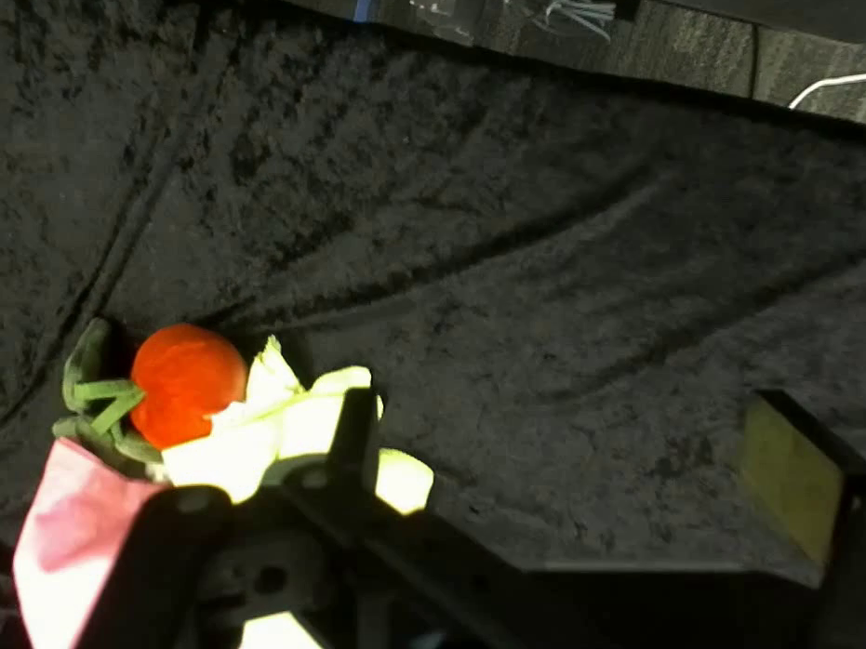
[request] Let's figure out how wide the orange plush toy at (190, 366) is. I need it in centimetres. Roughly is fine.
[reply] 8cm
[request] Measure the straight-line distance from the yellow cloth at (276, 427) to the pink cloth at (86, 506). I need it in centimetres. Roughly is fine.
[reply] 13cm
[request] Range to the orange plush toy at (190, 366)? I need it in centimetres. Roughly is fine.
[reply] 42cm
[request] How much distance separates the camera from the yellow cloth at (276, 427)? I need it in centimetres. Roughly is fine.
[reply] 43cm
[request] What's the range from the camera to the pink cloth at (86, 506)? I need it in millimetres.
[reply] 438mm
